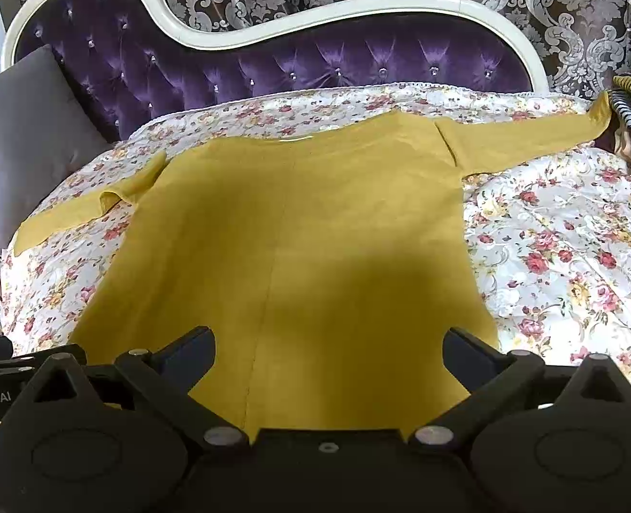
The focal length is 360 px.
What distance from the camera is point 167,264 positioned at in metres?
0.346

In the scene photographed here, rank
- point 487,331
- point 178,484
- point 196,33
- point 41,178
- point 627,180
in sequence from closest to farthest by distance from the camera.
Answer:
point 178,484 < point 487,331 < point 627,180 < point 41,178 < point 196,33

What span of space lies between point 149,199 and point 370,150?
303mm

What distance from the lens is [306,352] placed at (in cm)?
25.9

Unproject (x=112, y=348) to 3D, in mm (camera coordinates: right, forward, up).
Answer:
(-166, 251, -75)

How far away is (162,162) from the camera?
1.739ft

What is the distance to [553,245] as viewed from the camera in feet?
0.938

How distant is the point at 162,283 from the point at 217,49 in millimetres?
611

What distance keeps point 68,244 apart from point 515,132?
66.8 centimetres

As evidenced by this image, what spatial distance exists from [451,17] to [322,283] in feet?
1.799

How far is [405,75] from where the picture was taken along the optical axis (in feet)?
1.917

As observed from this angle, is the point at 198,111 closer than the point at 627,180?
No

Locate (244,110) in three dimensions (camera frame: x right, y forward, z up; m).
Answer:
(-0.141, 0.650, 0.284)

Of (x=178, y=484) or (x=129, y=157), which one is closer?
(x=178, y=484)

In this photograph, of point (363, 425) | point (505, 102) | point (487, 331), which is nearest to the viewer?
point (363, 425)

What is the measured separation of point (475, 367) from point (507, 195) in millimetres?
311

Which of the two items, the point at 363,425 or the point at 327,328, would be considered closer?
the point at 363,425

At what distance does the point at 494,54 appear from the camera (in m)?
0.513

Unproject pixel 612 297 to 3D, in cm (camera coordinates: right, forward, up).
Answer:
(26.2, 23.4, -3.9)

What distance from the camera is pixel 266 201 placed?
40.5cm

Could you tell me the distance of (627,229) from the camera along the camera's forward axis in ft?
0.911

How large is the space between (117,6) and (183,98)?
322 mm

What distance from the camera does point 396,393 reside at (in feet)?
0.731
